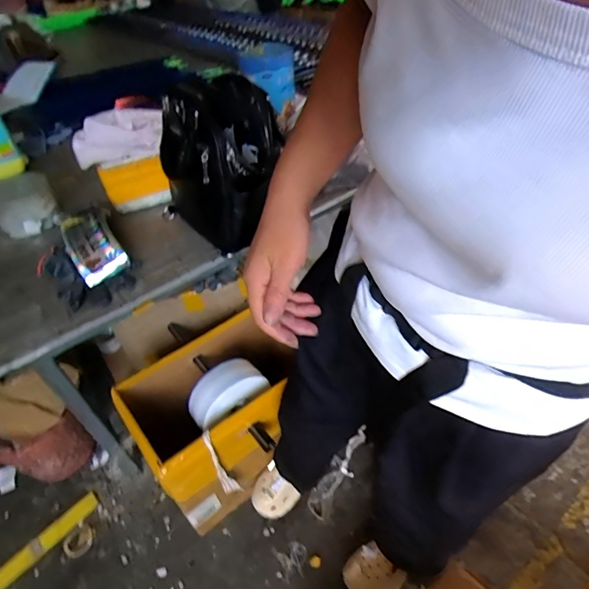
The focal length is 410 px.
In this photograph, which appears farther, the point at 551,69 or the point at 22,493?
the point at 22,493

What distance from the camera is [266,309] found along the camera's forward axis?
0.356 meters

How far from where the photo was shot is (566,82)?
16.2 cm

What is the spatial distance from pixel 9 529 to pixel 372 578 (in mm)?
954

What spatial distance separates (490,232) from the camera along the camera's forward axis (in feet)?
0.701

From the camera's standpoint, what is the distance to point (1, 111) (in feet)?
3.677

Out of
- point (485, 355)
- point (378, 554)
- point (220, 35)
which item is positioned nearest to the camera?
point (485, 355)

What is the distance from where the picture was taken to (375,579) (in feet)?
3.004

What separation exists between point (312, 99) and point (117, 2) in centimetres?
199.0

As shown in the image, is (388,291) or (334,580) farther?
(334,580)

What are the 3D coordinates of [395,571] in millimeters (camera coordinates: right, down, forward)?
(229, 626, 923)

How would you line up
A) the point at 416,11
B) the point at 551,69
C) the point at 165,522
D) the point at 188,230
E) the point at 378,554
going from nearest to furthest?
the point at 551,69
the point at 416,11
the point at 188,230
the point at 378,554
the point at 165,522

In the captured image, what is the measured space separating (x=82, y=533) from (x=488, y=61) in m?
1.327

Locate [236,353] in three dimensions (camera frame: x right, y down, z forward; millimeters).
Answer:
(-158, 161, 1106)

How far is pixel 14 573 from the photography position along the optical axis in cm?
100.2

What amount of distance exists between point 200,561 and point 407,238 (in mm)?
1049

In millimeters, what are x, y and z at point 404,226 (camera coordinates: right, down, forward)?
(85, -53, 314)

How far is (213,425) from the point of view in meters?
0.905

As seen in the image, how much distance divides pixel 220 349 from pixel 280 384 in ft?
0.764

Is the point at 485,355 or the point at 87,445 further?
the point at 87,445

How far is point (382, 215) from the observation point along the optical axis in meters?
0.342

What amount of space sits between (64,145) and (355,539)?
121.5 centimetres

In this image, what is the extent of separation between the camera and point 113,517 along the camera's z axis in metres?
1.108
